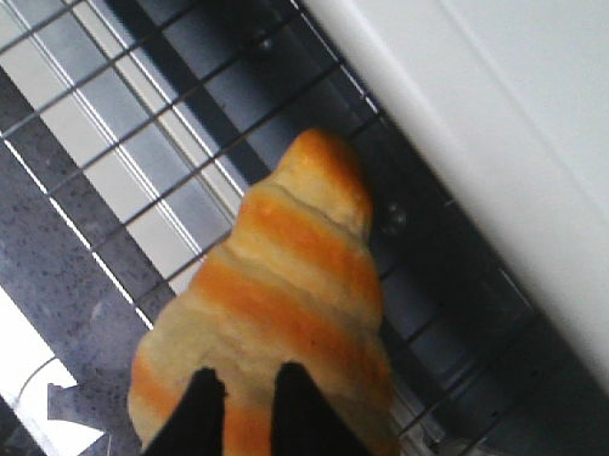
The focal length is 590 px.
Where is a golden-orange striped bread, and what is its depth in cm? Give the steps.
Location: (288, 290)
Opposite edges: (135, 358), (377, 331)
Span in pixels = √((377 − 135)² + (358 − 331)²) = 244 px
Real span ≈ 7.0 cm
Distance = focal length × real span / span in pixels = 590 × 7.0 / 244 = 16.9 cm
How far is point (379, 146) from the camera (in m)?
0.275
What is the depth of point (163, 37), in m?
0.251
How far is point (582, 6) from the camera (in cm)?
8.9
